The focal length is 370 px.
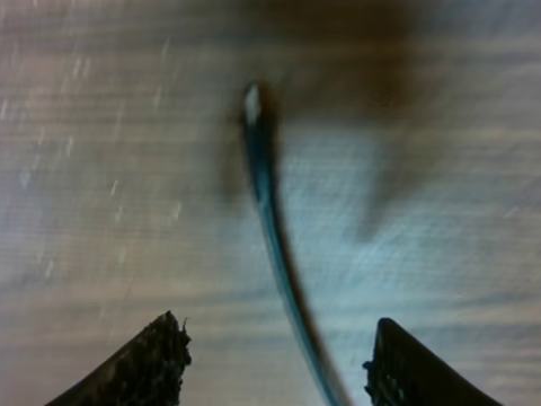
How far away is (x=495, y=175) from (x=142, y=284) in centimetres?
12.5

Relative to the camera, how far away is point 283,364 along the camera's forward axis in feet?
0.50

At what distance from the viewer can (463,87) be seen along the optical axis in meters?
0.09

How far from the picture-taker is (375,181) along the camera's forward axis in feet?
0.34

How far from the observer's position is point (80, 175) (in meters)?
0.12

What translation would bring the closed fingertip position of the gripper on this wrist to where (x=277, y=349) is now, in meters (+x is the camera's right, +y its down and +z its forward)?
(0.000, 0.024, 0.052)

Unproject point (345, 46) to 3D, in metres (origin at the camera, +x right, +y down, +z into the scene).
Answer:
(0.018, -0.038, 0.088)

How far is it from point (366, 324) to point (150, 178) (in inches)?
3.57

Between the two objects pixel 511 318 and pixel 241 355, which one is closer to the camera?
pixel 511 318

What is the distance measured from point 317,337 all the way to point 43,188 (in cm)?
11.2

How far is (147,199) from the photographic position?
0.12 m

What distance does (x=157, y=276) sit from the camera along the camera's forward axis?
0.14 meters

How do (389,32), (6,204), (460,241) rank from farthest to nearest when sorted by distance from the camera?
(6,204), (460,241), (389,32)

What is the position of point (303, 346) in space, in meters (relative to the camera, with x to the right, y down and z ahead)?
(0.013, 0.057, 0.144)

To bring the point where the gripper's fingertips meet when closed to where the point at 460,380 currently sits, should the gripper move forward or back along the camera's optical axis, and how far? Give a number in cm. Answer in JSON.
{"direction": "back", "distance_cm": 3.4}

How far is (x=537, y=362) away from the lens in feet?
0.42

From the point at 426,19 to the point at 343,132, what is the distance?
0.107 ft

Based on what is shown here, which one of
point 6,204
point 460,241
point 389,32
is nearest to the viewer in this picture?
point 389,32

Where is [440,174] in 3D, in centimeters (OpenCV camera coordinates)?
(4.7, -0.8, 9.9)

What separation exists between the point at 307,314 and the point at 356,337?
21 mm

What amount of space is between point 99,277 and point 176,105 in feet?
0.26

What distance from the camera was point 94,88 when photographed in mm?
105

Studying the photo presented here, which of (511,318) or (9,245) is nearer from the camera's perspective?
(511,318)

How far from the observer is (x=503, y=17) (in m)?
0.08

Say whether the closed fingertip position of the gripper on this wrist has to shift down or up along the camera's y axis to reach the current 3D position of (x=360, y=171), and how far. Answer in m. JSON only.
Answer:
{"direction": "up", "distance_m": 0.043}

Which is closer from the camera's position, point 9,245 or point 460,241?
point 460,241

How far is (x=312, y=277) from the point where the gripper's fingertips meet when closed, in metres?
0.03
